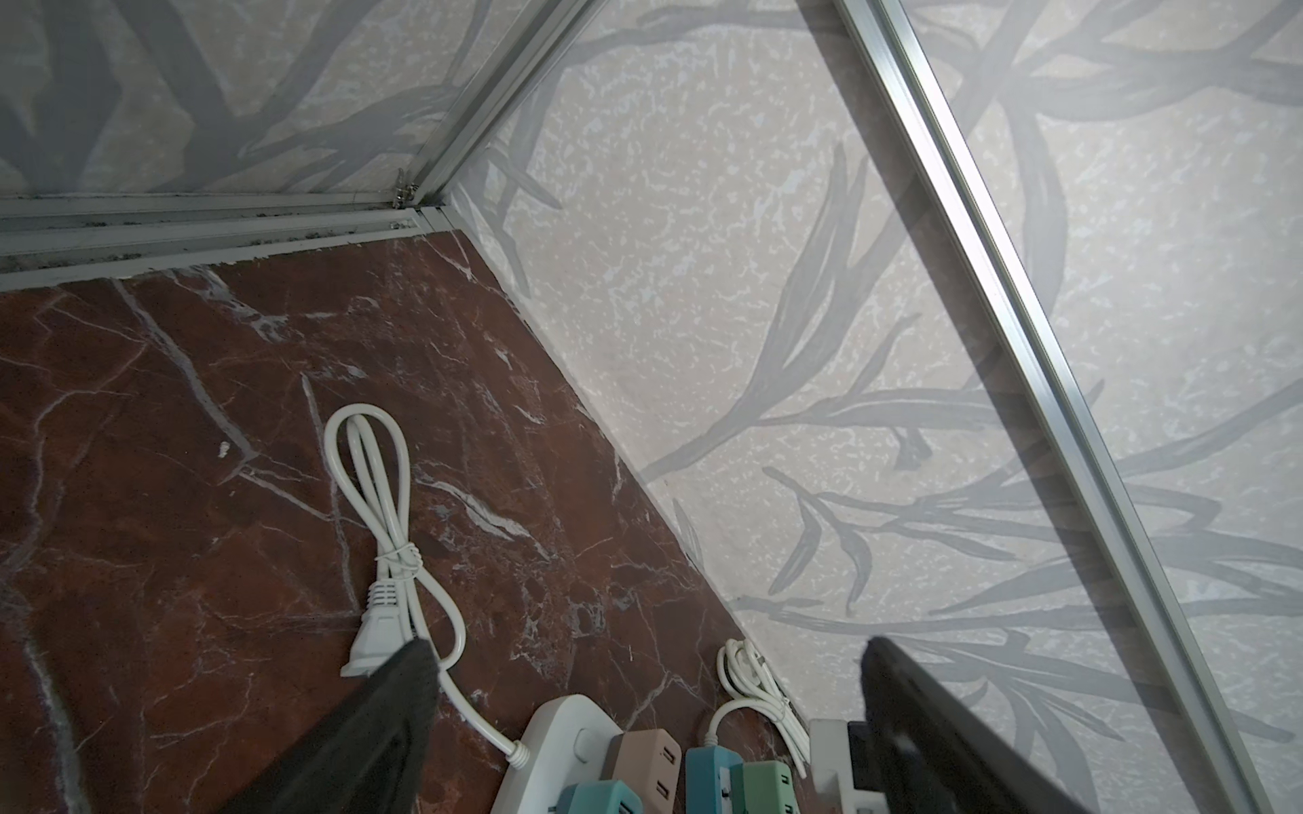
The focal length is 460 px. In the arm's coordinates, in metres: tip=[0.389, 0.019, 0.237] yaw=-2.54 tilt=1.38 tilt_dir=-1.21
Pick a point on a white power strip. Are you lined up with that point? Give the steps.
White power strip: at (567, 736)
Spot straight below the gripper: (222, 798)
Gap right in the picture ≈ 0.163 m
Gap up in the picture ≈ 0.042 m
Picture right, in the arm's axes = (cos(yaw), sin(yaw)) = (cos(-2.54), sin(-2.54)) = (-0.824, -0.566)
Picture up, in the arm's axes = (-sin(yaw), cos(yaw)) = (0.566, -0.824)
Move = gap right × picture right + gap up × picture up = 0.163 × (-0.824, -0.566) + 0.042 × (0.566, -0.824) = (-0.111, -0.127) m
Goal = tip + move = (0.389, 0.019) + (-0.111, -0.127) = (0.278, -0.108) m
Length of the move = √((-0.111)² + (-0.127)²) = 0.169 m
Lined up (within 0.02 m)? 0.169 ≥ 0.02, so no
